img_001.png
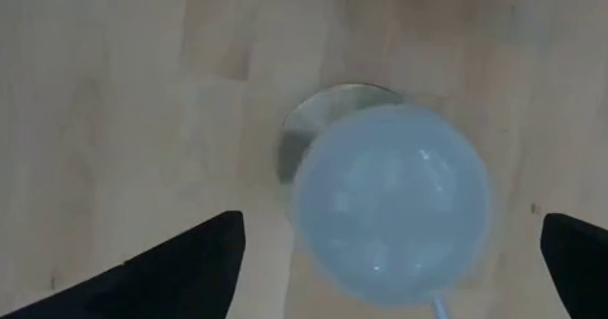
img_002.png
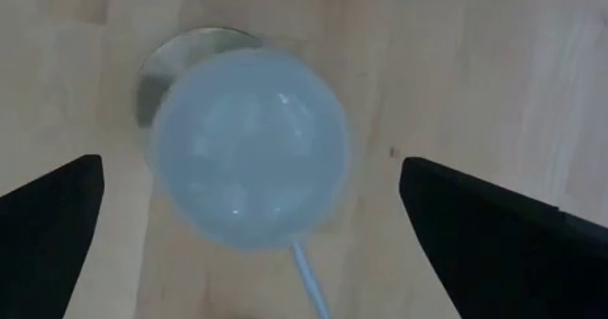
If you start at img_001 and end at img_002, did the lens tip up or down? Down.
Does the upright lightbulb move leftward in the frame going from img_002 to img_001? No.
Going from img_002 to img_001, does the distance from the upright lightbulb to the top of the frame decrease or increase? Increase.
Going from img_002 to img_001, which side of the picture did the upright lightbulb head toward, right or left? Right.
